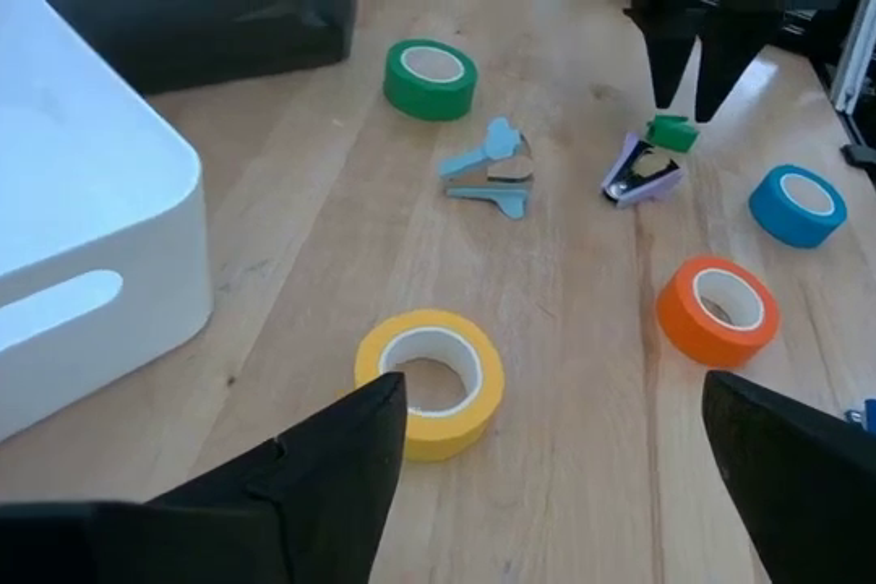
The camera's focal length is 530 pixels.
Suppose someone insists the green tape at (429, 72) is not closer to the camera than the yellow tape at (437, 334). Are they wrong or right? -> right
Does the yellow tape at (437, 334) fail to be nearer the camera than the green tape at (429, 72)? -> no
